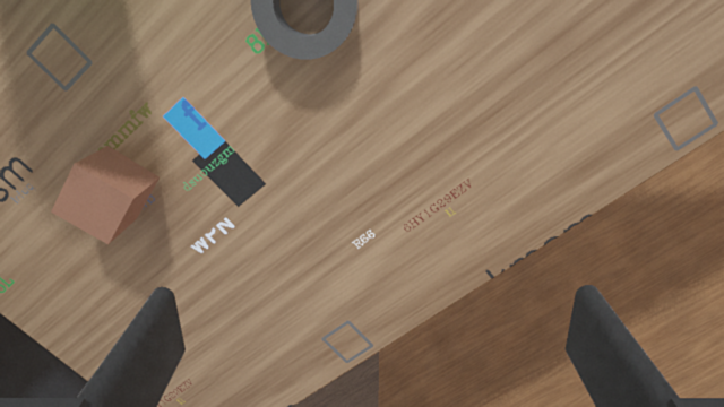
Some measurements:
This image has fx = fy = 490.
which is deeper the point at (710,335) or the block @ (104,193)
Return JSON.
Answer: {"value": "point at (710,335)"}
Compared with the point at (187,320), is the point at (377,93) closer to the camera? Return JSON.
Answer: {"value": true}
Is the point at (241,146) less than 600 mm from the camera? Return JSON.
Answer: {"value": true}
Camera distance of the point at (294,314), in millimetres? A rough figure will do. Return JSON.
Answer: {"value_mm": 355}
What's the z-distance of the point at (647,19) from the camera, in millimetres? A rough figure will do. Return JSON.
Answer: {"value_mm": 270}
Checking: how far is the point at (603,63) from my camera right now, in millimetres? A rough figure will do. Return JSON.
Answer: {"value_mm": 279}
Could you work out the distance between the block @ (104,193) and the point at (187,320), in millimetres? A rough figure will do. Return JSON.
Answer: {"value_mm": 122}
